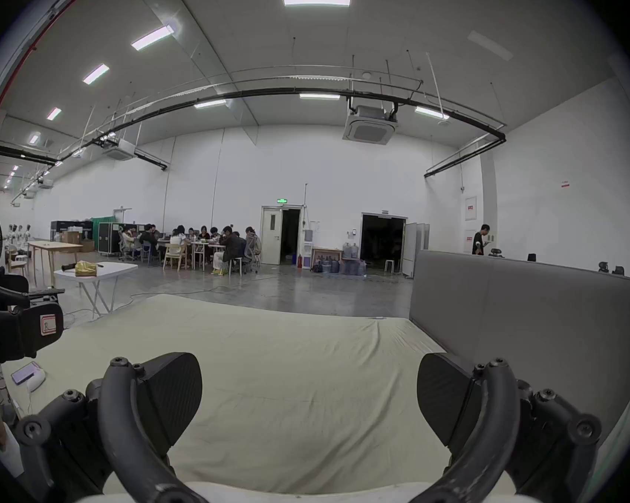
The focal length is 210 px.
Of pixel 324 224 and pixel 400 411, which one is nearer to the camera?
pixel 400 411

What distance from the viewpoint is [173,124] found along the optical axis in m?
6.039

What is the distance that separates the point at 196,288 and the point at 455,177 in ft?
30.478

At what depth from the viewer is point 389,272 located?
771.0 cm

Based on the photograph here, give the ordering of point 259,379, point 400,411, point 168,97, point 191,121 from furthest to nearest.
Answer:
point 191,121
point 168,97
point 259,379
point 400,411

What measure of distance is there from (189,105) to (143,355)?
4.709m

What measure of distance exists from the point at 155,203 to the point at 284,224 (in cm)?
577.2

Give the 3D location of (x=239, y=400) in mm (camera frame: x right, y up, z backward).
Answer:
(-239, -474, -533)

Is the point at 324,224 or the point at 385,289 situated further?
the point at 324,224

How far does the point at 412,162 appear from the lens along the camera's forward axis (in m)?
6.992

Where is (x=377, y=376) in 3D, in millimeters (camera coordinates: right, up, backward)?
(254, -498, -724)

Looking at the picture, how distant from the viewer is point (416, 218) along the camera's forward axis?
23.274 ft

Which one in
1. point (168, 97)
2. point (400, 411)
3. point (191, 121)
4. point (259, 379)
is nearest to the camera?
point (400, 411)

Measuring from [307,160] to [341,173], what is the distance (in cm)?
129.4

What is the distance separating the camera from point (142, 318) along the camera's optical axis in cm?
93.6

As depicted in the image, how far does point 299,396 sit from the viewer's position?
0.595 m

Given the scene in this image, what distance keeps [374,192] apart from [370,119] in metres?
3.902

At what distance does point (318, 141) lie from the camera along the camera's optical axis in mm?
7006

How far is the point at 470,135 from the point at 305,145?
620.8 centimetres

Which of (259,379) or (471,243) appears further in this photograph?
(471,243)

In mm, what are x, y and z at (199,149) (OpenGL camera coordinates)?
(-4620, 4135, -7040)

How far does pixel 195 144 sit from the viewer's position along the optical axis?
702.9 cm

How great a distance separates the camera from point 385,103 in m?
4.988
